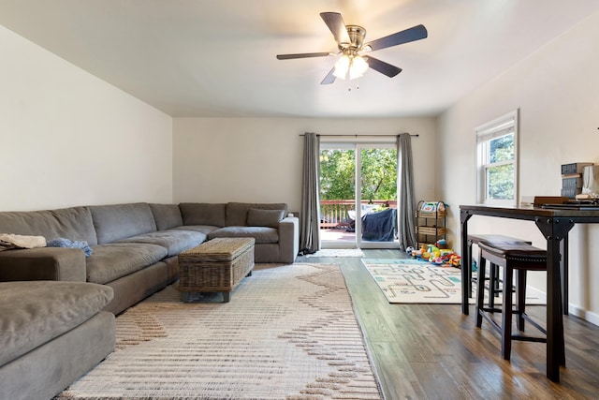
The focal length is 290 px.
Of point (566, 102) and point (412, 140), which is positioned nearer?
point (566, 102)

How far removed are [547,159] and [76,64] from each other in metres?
4.80

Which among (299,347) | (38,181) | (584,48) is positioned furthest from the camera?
(38,181)

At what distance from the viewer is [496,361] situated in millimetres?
1685

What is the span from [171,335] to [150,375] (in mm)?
441

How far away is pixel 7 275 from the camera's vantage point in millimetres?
1790

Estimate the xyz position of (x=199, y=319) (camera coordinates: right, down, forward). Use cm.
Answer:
(-77, 93, 221)

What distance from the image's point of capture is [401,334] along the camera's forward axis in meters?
2.01

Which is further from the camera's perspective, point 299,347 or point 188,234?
point 188,234

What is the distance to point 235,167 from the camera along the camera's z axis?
16.9 feet

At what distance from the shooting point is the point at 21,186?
2.57 meters

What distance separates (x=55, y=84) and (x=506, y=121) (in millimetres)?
4810

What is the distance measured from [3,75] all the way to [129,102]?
5.41 feet

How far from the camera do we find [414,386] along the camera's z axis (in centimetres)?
146

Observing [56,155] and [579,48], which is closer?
[579,48]

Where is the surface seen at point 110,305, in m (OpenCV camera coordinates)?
(-1.42, 0.80, 2.16)

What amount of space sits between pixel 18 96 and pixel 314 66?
2.73m

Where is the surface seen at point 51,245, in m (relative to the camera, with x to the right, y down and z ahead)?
(-1.94, 0.36, 2.24)

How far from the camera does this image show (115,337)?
1.76m

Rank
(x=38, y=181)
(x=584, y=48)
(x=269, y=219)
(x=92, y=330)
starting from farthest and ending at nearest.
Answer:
(x=269, y=219) → (x=38, y=181) → (x=584, y=48) → (x=92, y=330)

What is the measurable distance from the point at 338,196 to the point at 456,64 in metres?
2.83

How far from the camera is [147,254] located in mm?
2648

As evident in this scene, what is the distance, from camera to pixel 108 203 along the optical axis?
12.0ft
